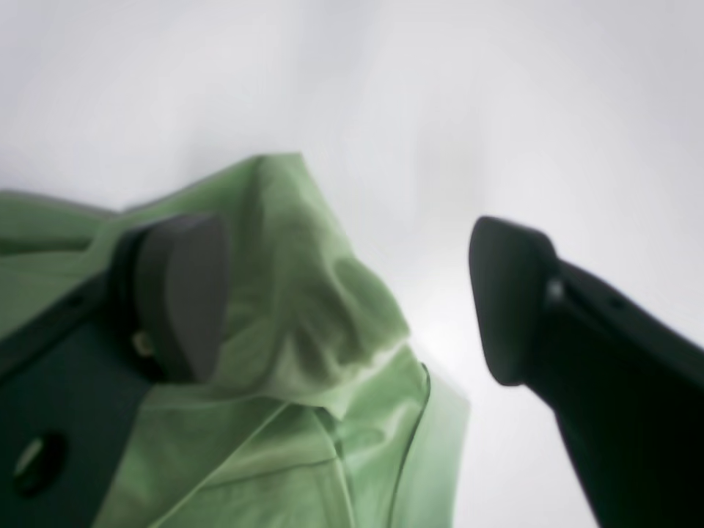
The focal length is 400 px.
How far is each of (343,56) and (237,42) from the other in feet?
0.189

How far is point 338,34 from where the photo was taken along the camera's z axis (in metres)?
0.226

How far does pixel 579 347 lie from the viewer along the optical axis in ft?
0.222

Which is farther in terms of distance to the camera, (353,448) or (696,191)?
(696,191)

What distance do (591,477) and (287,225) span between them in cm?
13.8

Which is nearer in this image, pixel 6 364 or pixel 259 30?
pixel 6 364

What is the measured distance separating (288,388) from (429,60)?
7.94 inches

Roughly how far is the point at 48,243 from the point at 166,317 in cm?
15.2

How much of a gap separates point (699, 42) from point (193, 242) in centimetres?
39.9

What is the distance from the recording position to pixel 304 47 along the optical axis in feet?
0.726

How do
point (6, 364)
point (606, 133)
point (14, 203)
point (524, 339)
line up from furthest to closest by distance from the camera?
point (606, 133) > point (14, 203) > point (524, 339) > point (6, 364)

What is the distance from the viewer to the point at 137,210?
0.195m

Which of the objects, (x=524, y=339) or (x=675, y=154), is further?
(x=675, y=154)

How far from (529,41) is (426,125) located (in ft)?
0.312

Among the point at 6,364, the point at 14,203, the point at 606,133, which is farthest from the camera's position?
the point at 606,133

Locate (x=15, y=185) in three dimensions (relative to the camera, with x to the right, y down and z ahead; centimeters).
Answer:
(-15.6, -3.6, 18.2)

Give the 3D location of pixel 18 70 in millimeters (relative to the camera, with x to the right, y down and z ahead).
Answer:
(-157, -91, 185)

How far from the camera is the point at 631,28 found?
0.919 ft

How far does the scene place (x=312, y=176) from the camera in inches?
8.57

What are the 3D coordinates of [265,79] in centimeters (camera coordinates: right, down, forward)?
(-4.6, -9.9, 21.6)

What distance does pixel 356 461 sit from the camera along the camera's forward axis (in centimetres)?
19.9

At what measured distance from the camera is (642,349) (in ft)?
0.190

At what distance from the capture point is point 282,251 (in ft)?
0.557
